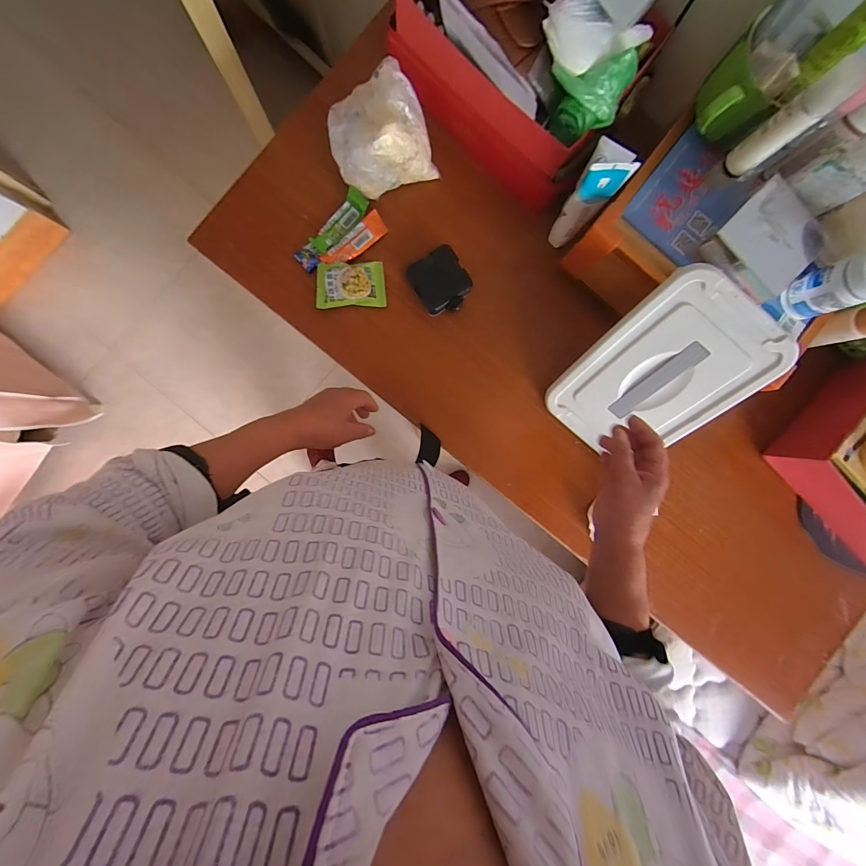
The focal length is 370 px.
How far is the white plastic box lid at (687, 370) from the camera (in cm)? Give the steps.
Endpoints: (586, 445), (753, 301)
Actual size ≈ 28.7 cm
Size in the image = √((753 − 586)² + (445 − 301)²) = 221 px
Distance from the camera = focal length × actual size / size in the image = 370 × 28.7 / 221 = 48.0 cm
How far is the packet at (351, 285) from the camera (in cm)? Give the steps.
Endpoints: (315, 286), (385, 284)
Actual size ≈ 9.8 cm
Size in the image = √((385 − 315)² + (286 − 284)²) = 70 px
Distance from the camera = focal length × actual size / size in the image = 370 × 9.8 / 70 = 51.8 cm
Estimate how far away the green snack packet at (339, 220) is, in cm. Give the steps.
Endpoints: (362, 193), (318, 253)
Actual size ≈ 10.5 cm
Size in the image = √((362 − 318)² + (253 − 193)²) = 74 px
Distance from the camera = focal length × actual size / size in the image = 370 × 10.5 / 74 = 52.5 cm
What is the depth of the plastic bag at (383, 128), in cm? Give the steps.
Endpoints: (384, 58), (425, 181)
Actual size ≈ 17.3 cm
Size in the image = √((425 − 384)² + (181 − 58)²) = 130 px
Distance from the camera = focal length × actual size / size in the image = 370 × 17.3 / 130 = 49.2 cm
